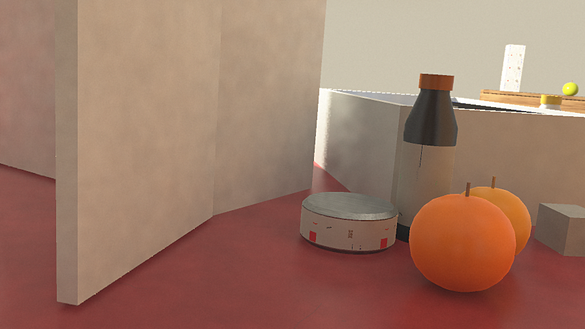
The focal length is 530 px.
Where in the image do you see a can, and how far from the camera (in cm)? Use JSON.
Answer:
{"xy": [348, 222], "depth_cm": 42.7}

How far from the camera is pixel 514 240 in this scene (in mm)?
357

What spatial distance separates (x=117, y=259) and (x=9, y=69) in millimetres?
414

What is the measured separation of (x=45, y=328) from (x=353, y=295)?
0.618 ft

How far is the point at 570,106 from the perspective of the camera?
2.112 m

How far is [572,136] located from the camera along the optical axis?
0.556m

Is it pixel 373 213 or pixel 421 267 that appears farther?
pixel 373 213

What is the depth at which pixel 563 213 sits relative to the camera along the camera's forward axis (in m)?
0.480

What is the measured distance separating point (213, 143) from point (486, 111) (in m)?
0.276

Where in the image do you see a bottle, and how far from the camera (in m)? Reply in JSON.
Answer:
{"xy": [426, 150], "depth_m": 0.459}

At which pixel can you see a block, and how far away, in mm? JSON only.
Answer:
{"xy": [561, 228], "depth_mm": 477}

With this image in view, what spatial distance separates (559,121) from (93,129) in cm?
46.6

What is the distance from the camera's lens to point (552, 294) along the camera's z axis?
0.381 metres

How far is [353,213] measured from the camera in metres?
0.431

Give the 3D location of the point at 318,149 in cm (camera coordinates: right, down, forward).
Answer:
(4.2, -2.5, 85.5)

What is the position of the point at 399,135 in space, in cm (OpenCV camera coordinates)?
(10.7, -2.9, 52.3)

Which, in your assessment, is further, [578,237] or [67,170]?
[578,237]

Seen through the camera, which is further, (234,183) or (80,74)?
(234,183)

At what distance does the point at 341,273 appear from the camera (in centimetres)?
39.2

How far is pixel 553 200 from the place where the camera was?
0.567 m
